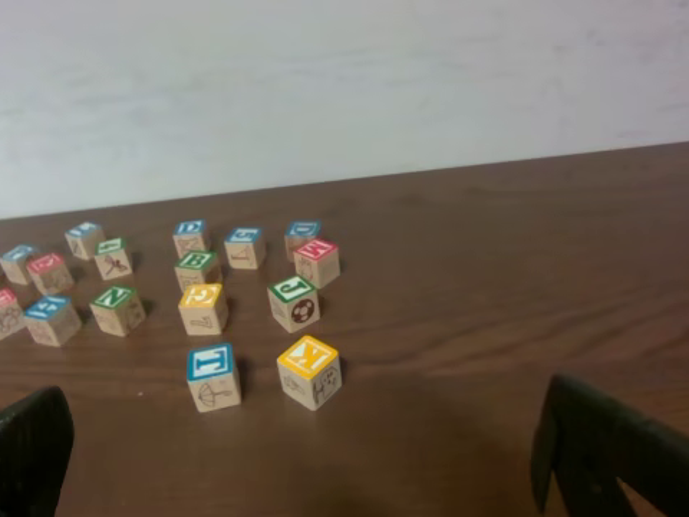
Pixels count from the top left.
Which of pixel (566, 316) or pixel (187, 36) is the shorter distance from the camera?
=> pixel (566, 316)
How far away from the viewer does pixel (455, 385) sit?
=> 31.5 cm
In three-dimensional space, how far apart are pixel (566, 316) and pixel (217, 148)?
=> 43.4 cm
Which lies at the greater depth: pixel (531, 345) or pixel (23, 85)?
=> pixel (23, 85)
